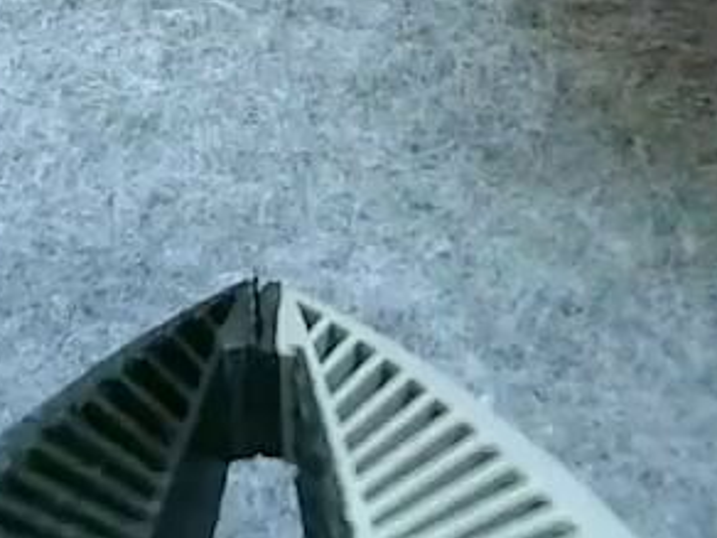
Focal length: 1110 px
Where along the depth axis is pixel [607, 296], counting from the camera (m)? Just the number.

0.147

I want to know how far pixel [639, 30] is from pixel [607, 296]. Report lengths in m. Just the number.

0.039

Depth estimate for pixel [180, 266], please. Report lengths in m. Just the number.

0.148

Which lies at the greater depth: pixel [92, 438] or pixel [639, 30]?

pixel [639, 30]

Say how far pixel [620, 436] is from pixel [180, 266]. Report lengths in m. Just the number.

0.060

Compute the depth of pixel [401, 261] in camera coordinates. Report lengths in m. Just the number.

0.148

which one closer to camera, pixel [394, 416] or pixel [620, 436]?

pixel [394, 416]

